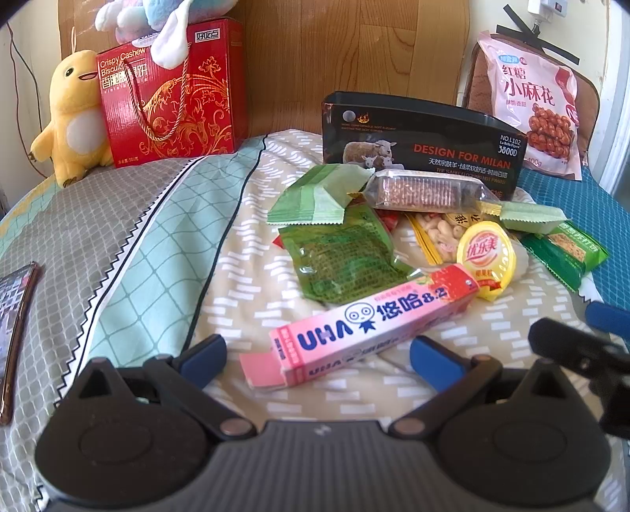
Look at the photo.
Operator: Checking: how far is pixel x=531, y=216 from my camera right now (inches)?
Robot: Roughly 6.8 inches.
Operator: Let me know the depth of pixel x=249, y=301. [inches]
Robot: Somewhere near 6.6 inches.
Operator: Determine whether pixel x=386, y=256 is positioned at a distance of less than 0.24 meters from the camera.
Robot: Yes.
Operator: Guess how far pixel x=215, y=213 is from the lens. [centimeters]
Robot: Roughly 23.1 centimeters.
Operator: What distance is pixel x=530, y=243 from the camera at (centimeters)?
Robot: Close to 20.5 centimeters.
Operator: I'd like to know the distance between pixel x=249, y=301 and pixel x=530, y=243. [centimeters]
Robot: I'd say 22.7 centimeters.
